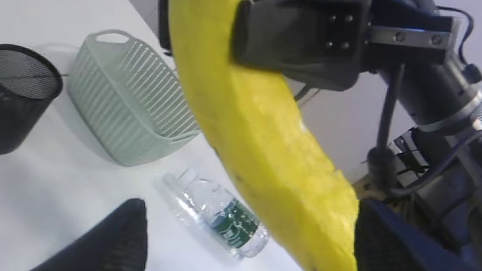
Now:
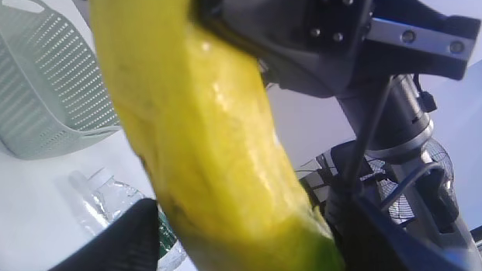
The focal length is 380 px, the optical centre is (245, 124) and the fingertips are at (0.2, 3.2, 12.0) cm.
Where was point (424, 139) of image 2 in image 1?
[473, 108]
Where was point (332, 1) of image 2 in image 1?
[337, 21]
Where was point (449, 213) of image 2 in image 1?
out of view
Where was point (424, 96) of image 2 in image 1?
[469, 69]
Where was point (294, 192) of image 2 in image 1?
[318, 161]
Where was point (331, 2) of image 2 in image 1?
[337, 21]
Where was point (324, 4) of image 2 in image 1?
[332, 23]
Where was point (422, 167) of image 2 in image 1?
[472, 134]
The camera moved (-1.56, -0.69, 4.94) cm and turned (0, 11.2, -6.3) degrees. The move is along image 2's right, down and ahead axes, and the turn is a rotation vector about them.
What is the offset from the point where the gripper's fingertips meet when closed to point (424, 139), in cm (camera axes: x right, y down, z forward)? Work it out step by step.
Same point in image 1: (473, 108)
Lens distortion: small
With the camera's turn undone = (473, 108) rotated by (0, -11.2, 6.3) degrees = (382, 128)
Shift in x = 382 − 424 = -42 px
Pixels from centre = 382 − 245 = 137 px
Depth = (focal length × move right − pixels from centre × move ahead) ÷ shift = (380 × (-1.56) − 137 × 4.94) ÷ (-42) = (-592.8 − 676.78) ÷ (-42) = -1269.58 ÷ (-42) = 30.2 cm
Right of the camera = (x − centre x) × depth ÷ focal length = (424 − 245) × 30.2 ÷ 380 = 14.2 cm
Down from the camera = (y − centre y) × depth ÷ focal length = (139 − 124) × 30.2 ÷ 380 = 1.2 cm
From the fingertips = (right, down, depth) − fingertips = (14.2, 1.2, 30.2) − (0.2, 3.2, 12.0) = (14.0, -2.0, 18.2) cm
Between the fingers? no
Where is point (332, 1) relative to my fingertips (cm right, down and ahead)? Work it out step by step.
Same point in image 1: (337, 21)
Lens distortion: small
With the camera's turn undone = (337, 21) rotated by (0, -11.2, 6.3) degrees = (271, 30)
Shift in x = 271 − 332 = -61 px
Pixels from centre = 271 − 245 = 26 px
Depth = (focal length × move right − pixels from centre × move ahead) ÷ shift = (380 × (-1.56) − 26 × 4.94) ÷ (-61) = (-592.8 − 128.44) ÷ (-61) = -721.24 ÷ (-61) = 11.8 cm
Right of the camera = (x − centre x) × depth ÷ focal length = (332 − 245) × 11.8 ÷ 380 = 2.7 cm
Down from the camera = (y − centre y) × depth ÷ focal length = (1 − 124) × 11.8 ÷ 380 = -3.8 cm
From the fingertips = (right, down, depth) − fingertips = (2.7, -3.8, 11.8) − (0.2, 3.2, 12.0) = (2.5, -7.0, -0.2) cm
Between the fingers? no
